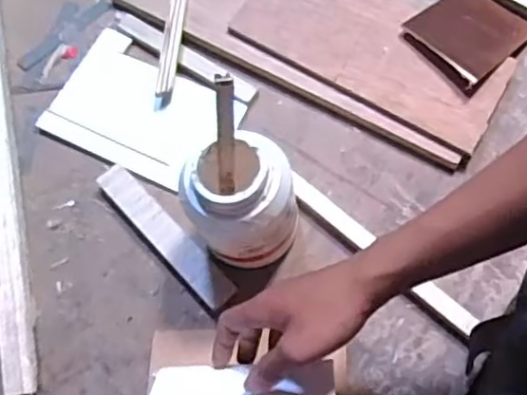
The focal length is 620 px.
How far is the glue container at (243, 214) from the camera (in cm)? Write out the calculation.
Opposite edges: (237, 130), (238, 267)
Real size ≈ 12.6 cm
Size in pixels = √((238 - 237)² + (267 - 130)²) = 137 px
Depth = focal length · real size / size in pixels = 620 · 12.6 / 137 = 57.0 cm
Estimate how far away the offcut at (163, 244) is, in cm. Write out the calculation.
Opposite edges: (106, 170), (227, 305)
Real size ≈ 18.3 cm
Size in pixels = √((227 - 106)² + (305 - 170)²) = 181 px
Depth = focal length · real size / size in pixels = 620 · 18.3 / 181 = 62.7 cm
